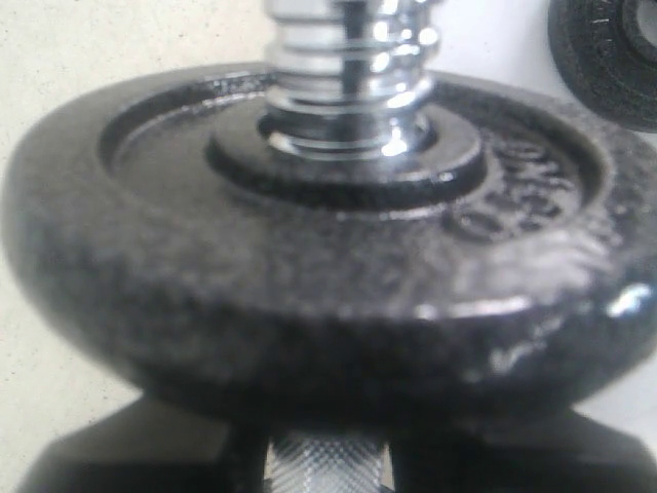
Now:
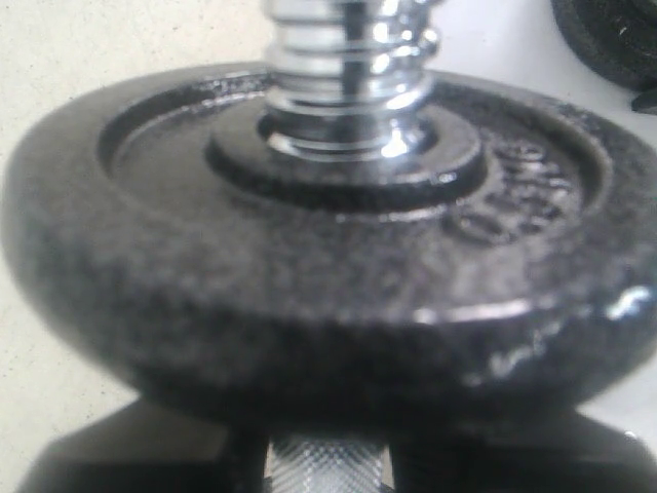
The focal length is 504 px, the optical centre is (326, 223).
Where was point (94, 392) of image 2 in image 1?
[96, 397]
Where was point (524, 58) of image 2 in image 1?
[526, 67]
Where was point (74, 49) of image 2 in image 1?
[80, 55]
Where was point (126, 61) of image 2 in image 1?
[132, 67]
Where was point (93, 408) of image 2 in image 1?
[95, 412]
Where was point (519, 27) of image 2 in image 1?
[522, 37]
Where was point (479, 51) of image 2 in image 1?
[482, 61]
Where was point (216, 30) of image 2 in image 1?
[221, 37]
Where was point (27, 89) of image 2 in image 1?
[33, 95]
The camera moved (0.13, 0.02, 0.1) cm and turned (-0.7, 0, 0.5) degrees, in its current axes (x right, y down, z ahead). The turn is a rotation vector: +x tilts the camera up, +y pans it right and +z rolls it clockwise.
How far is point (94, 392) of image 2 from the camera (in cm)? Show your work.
Match in image 1: (96, 397)
Lens distortion: small
Without the rotation = (96, 397) rotated by (0.7, 0, -0.5) degrees = (98, 392)
Parallax in x = 98 − 94 = 4 px, too small to triangulate
Depth by eye ≈ 20.2 cm
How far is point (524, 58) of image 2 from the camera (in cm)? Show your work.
Match in image 1: (526, 67)
Lens distortion: small
Without the rotation = (526, 67) rotated by (0.7, 0, -0.5) degrees = (525, 58)
Parallax in x = 525 − 524 = 1 px, too small to triangulate
Depth by eye ≈ 21.5 cm
